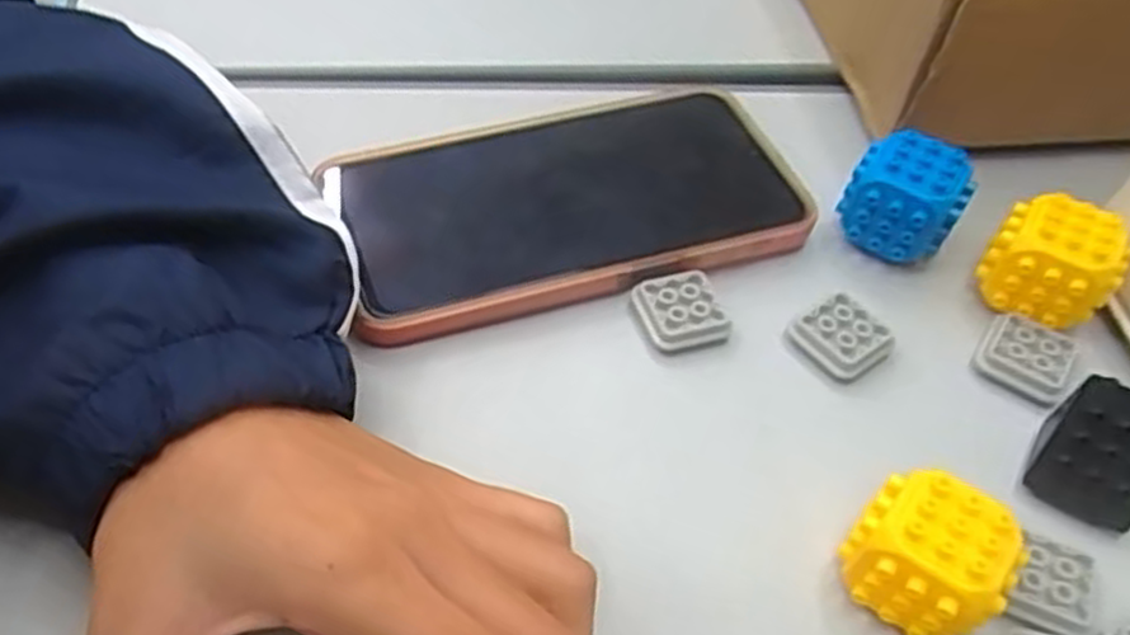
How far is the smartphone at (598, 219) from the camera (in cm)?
33.1
